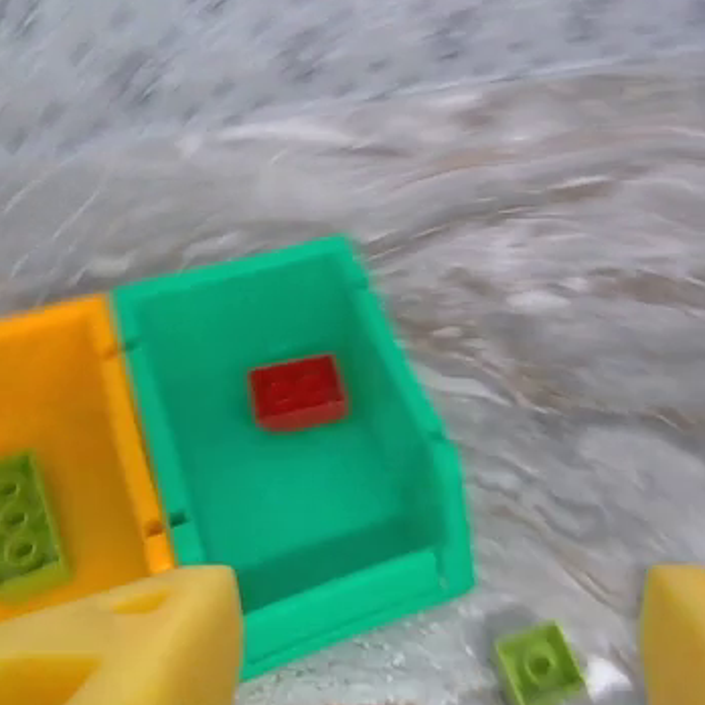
- Which would take more wrapping paper to cover completely, the green bin seen at (x=298, y=503) or the red brick seen at (x=298, y=392)?
= the green bin
- Is the red brick seen at (x=298, y=392) the wrong answer to 'which is more to the right in this image, the red brick seen at (x=298, y=392) or the lime brick seen at (x=13, y=521)?'
= no
- Suppose the robot's fingers can barely span the green bin seen at (x=298, y=503). Would they span the red brick seen at (x=298, y=392)?
= yes
- With the camera looking straight north, which compass direction, west or east, leads from the lime brick seen at (x=13, y=521) toward the red brick seen at (x=298, y=392)?
= east
